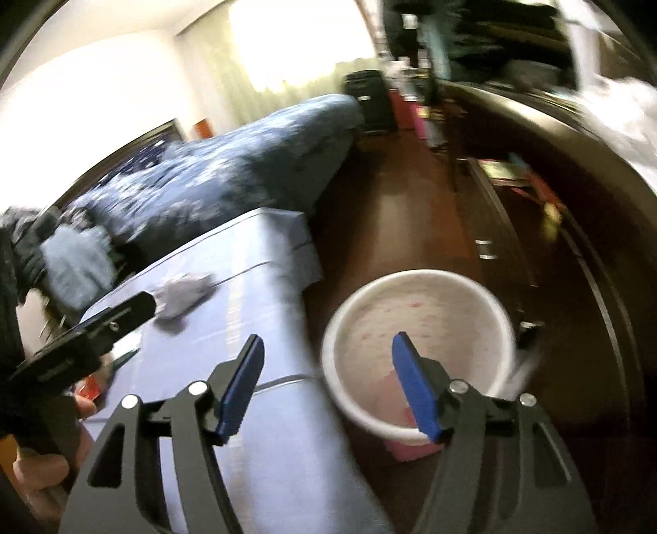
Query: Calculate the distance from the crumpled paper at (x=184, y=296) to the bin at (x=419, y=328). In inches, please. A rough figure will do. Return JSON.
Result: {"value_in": 15}
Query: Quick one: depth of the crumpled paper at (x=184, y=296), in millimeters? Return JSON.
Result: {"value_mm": 282}
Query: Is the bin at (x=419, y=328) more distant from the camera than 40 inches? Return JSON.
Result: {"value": false}
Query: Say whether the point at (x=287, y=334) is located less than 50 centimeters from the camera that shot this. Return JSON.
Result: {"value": true}
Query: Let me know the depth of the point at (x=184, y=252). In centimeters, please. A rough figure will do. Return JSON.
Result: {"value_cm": 44}
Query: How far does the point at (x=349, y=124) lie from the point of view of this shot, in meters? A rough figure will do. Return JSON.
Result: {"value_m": 1.51}
